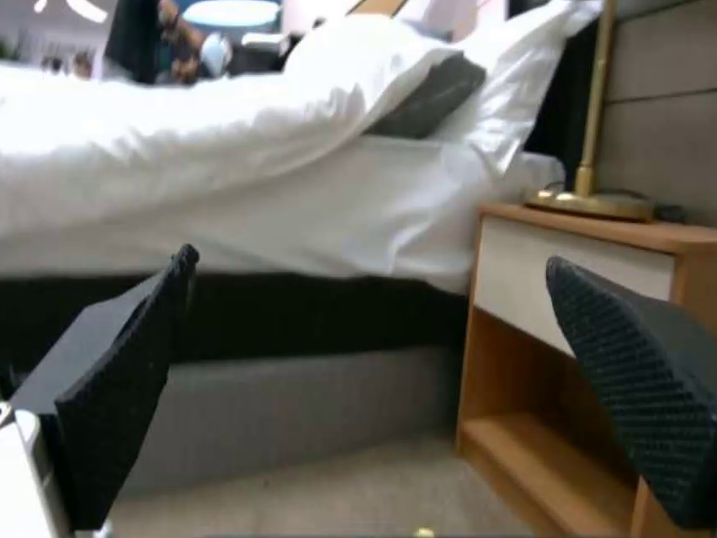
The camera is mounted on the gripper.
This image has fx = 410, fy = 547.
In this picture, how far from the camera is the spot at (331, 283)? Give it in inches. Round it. I'd estimate 32 in.
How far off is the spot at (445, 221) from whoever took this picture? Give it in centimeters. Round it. Roughly 87 cm.
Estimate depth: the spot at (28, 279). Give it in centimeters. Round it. About 61 cm from the camera.
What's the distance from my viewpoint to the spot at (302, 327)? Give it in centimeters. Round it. It's roughly 81 cm from the lens.
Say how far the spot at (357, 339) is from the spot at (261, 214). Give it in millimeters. I get 280 mm.
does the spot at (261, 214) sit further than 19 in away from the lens yep
